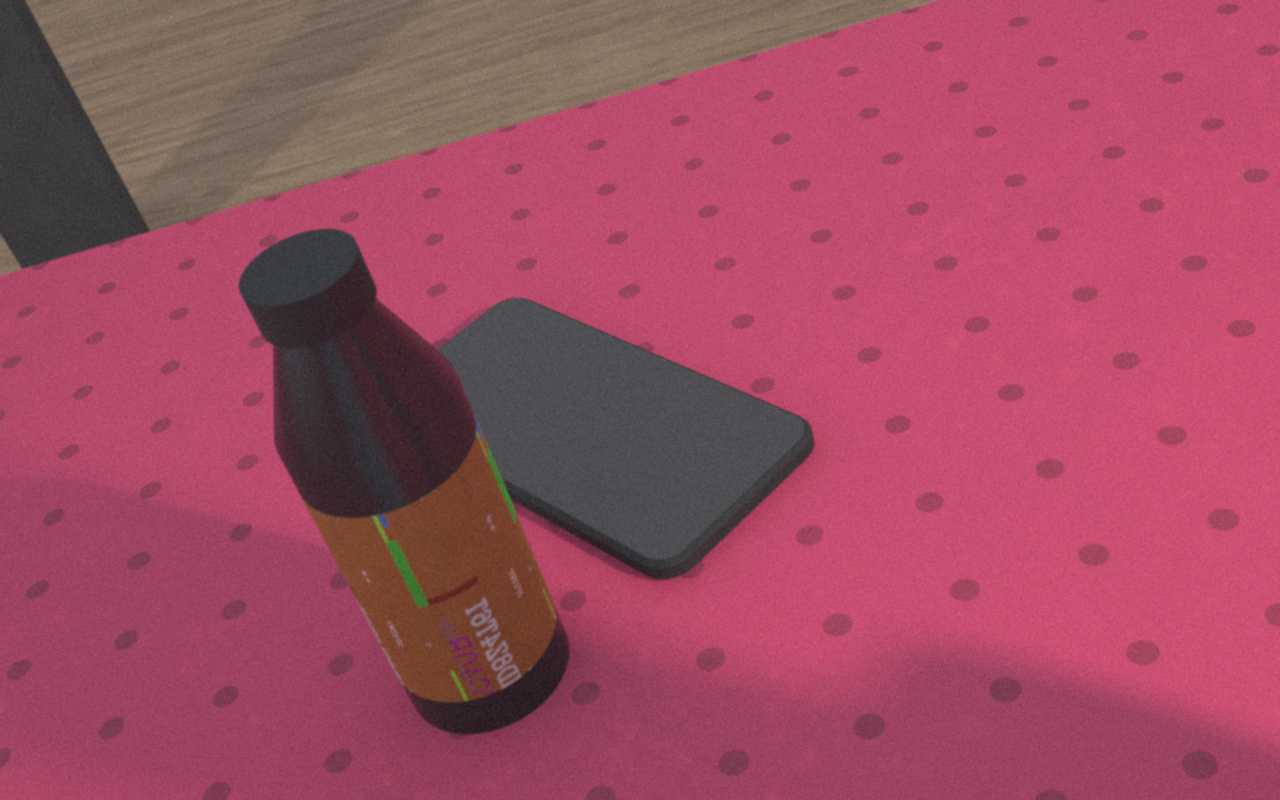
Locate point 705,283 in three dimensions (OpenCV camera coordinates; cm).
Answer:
(2.4, -4.3, 59.2)

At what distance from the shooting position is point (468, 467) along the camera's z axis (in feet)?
1.34

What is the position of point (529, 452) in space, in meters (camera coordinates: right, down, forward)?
(-0.037, 0.017, 0.531)

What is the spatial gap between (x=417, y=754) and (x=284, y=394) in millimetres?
124

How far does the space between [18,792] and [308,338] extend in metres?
0.20

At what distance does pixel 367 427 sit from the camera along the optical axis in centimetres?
38.7

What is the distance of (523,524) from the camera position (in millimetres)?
518

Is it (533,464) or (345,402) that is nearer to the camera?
(345,402)

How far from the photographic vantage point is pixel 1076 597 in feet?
1.44

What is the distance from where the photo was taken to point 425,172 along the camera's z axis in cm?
70.6

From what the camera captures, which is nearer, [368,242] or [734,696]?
[734,696]

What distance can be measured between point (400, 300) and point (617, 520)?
7.12 inches

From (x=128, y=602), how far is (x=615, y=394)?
178 mm

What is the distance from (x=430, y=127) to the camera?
7.101 feet

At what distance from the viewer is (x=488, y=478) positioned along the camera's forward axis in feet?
1.38

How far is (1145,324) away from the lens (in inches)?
20.31

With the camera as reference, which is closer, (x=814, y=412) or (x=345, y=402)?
(x=345, y=402)
